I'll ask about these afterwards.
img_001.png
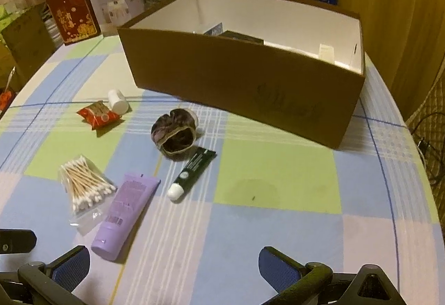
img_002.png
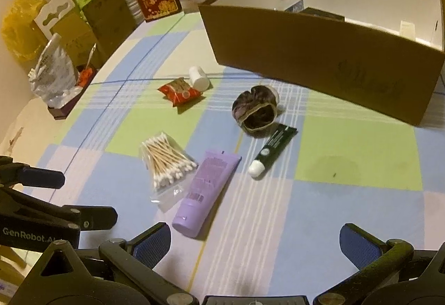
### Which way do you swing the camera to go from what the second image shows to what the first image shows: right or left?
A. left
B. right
B. right

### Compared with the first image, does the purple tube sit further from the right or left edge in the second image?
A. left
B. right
A. left

